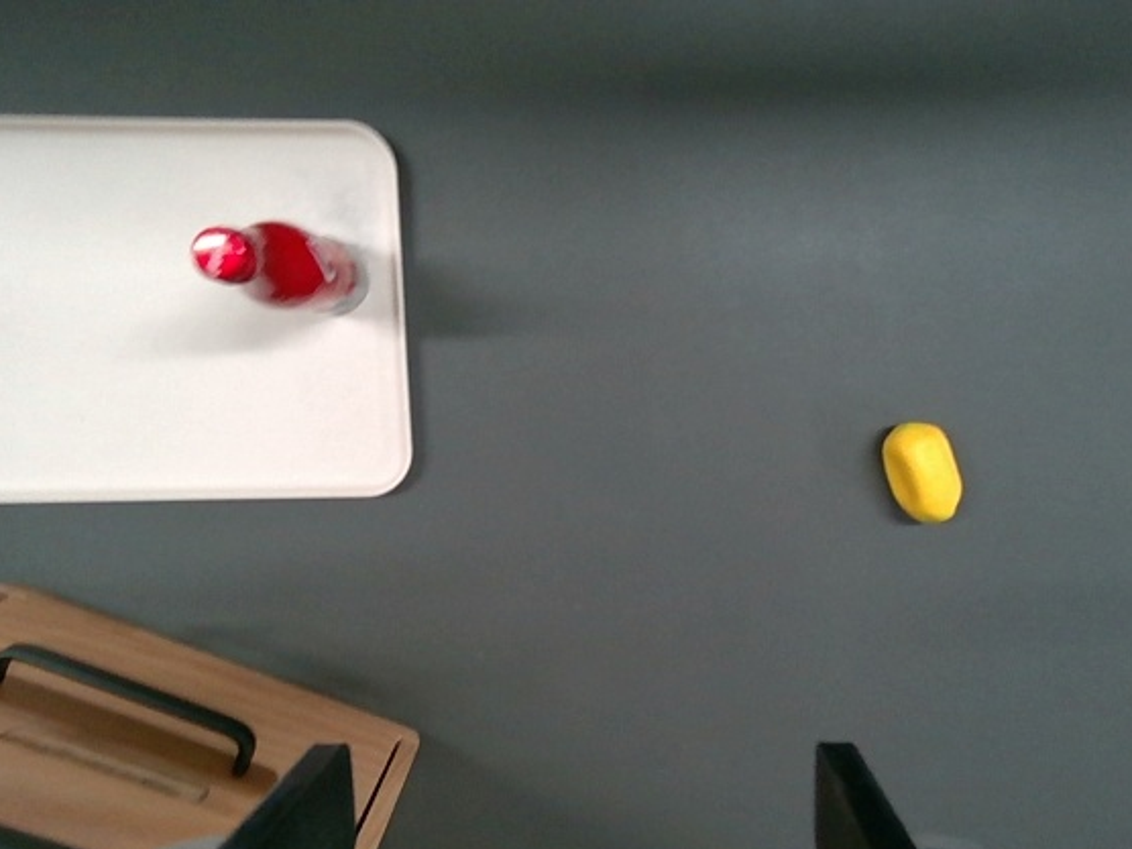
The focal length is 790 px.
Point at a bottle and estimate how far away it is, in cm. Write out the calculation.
Position in the image: (286, 265)
Edges: (267, 301), (292, 226)
Size in the image = √((292 − 267)² + (301 − 226)²) = 79 px
Actual size ≈ 4.6 cm
Depth = focal length × actual size ÷ size in the image = 790 × 4.6 ÷ 79 = 46.0 cm
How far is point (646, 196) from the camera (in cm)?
57.5
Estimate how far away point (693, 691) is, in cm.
65.5
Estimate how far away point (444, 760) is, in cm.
65.1
